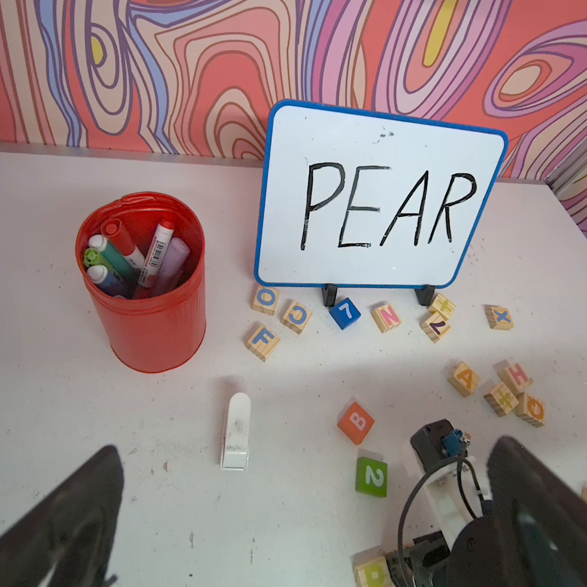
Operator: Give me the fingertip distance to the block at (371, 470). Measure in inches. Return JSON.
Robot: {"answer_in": 12.8}
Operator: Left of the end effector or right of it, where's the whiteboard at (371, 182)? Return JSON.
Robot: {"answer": "right"}
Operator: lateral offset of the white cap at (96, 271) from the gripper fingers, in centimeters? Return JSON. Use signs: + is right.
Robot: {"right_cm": -15.8}
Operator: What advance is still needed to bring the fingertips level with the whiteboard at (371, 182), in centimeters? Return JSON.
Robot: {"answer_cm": 35.7}
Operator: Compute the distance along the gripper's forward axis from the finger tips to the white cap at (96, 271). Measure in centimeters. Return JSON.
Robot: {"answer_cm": 19.1}
